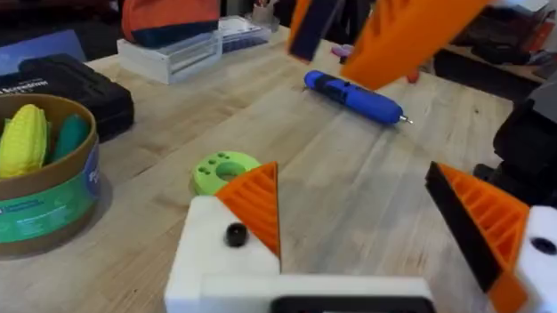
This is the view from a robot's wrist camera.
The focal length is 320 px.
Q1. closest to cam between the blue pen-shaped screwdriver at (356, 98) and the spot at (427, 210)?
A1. the spot at (427, 210)

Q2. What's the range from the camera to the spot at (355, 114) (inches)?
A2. 24.4 inches

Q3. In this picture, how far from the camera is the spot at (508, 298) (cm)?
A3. 11.8 centimetres

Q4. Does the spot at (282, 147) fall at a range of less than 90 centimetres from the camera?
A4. yes

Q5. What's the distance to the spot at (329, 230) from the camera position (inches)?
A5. 14.8 inches

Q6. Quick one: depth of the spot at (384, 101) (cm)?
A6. 58.1 centimetres

